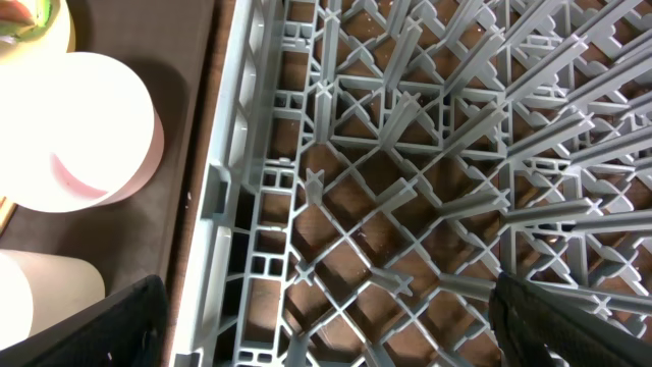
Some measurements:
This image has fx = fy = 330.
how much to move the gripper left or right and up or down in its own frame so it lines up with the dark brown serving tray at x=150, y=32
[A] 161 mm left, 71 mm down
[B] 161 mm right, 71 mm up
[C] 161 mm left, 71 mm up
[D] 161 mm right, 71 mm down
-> [C] 161 mm left, 71 mm up
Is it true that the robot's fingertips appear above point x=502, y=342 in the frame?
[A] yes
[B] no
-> [A] yes
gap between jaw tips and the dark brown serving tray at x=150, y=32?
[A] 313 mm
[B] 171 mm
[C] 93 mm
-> [A] 313 mm
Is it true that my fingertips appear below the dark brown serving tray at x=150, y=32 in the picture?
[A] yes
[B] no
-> [A] yes
